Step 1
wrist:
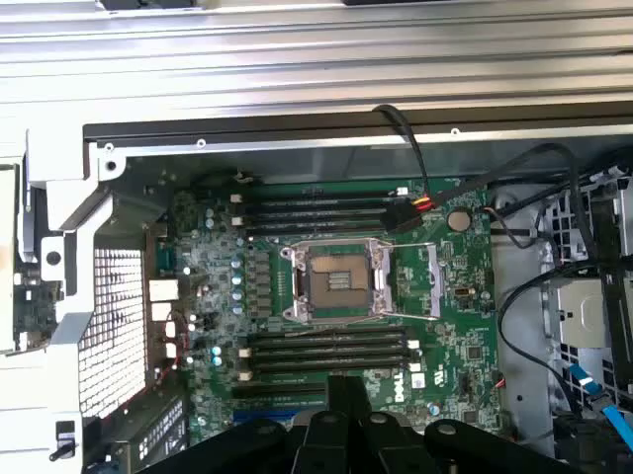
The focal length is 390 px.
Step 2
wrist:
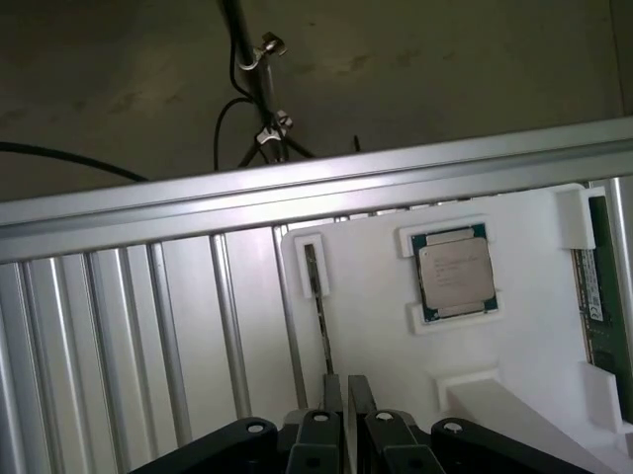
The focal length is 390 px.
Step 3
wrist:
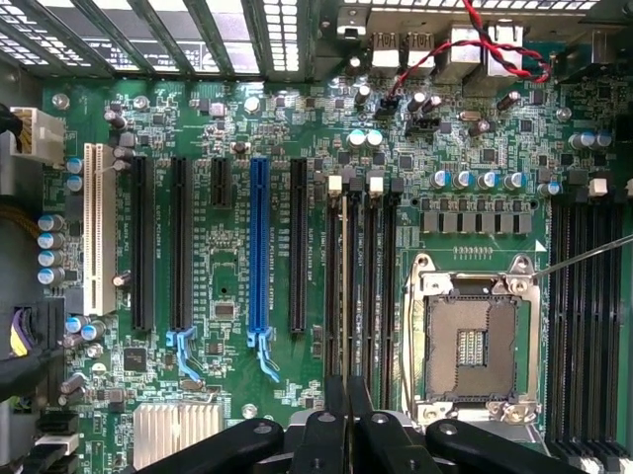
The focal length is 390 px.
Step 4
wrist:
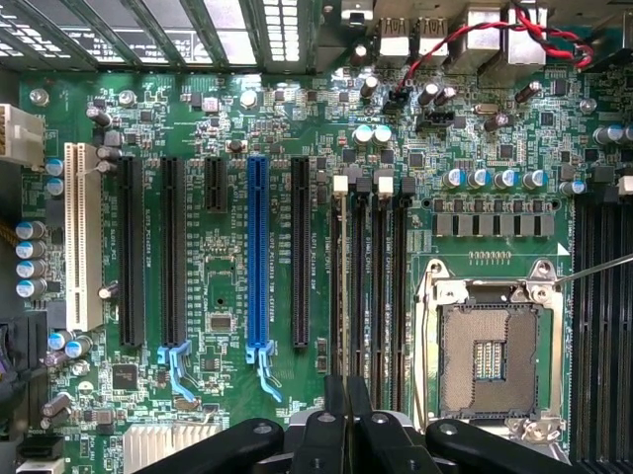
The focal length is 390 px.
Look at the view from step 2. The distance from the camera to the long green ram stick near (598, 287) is 0.226 m.
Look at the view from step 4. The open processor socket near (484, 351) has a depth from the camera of 0.198 m.
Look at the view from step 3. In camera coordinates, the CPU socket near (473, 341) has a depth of 0.215 m.
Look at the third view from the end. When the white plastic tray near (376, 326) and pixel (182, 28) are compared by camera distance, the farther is pixel (182, 28).
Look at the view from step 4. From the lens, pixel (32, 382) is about 0.182 m away.
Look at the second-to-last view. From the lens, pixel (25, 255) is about 0.200 m away.
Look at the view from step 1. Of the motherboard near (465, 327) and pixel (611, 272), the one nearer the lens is pixel (611, 272).
